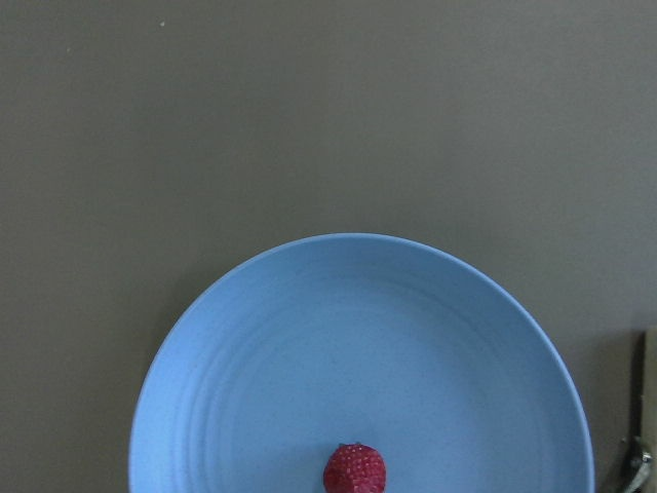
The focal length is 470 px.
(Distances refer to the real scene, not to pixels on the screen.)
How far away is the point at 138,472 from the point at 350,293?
0.142 metres

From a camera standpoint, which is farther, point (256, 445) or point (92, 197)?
point (92, 197)

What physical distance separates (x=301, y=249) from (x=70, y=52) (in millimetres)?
214

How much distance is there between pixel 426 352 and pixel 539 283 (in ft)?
0.237

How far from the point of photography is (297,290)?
26.2cm

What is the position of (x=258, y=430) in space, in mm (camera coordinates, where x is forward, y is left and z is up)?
(262, 40, -103)

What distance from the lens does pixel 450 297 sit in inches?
9.86

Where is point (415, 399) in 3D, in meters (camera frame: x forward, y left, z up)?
(0.256, -0.046, -0.083)

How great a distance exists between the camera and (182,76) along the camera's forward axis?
11.88 inches

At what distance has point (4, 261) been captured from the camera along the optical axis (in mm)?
298

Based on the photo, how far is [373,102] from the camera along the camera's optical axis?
285 mm

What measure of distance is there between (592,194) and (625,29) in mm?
101

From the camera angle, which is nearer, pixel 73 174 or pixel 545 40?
pixel 545 40

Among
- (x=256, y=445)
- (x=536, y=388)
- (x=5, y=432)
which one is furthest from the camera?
(x=5, y=432)

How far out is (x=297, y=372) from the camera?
0.264 m

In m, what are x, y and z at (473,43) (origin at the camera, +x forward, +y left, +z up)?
(0.282, -0.086, 0.120)

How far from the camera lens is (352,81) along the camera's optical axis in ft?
0.945

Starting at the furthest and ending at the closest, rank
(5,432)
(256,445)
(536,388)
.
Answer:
(5,432), (256,445), (536,388)

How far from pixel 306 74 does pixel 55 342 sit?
0.223m

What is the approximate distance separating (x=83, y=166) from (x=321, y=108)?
0.155 metres

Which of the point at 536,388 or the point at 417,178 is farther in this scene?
the point at 417,178

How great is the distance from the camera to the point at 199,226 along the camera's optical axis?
11.28 inches

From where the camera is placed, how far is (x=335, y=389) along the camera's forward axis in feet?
0.857
